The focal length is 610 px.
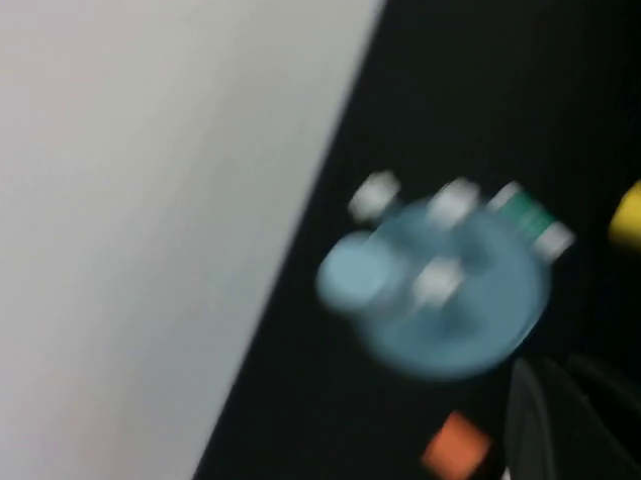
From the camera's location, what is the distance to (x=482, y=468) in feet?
1.872

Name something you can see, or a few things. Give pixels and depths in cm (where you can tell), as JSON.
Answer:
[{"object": "stand", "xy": [473, 330], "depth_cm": 63.0}, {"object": "cup", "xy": [354, 275]}]

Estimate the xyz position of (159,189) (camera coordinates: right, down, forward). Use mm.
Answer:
(-144, -45, 552)

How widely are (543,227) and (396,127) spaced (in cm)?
23.4

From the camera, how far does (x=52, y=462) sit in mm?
511

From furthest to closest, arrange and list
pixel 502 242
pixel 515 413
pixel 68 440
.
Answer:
pixel 502 242, pixel 68 440, pixel 515 413

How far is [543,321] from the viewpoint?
1.993 feet

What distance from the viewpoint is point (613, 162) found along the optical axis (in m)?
0.651

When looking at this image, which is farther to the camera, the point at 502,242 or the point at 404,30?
the point at 404,30

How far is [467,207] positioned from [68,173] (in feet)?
1.387

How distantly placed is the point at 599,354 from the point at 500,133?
0.910ft

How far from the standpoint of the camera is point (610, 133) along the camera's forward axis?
0.666 meters

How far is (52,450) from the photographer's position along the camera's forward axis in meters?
0.508

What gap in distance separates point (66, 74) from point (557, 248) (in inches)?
18.93

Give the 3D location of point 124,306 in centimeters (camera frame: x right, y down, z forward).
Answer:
(-17.3, 5.9, 54.6)

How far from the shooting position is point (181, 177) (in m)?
0.575

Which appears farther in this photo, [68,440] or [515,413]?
[68,440]

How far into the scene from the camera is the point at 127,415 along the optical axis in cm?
57.6
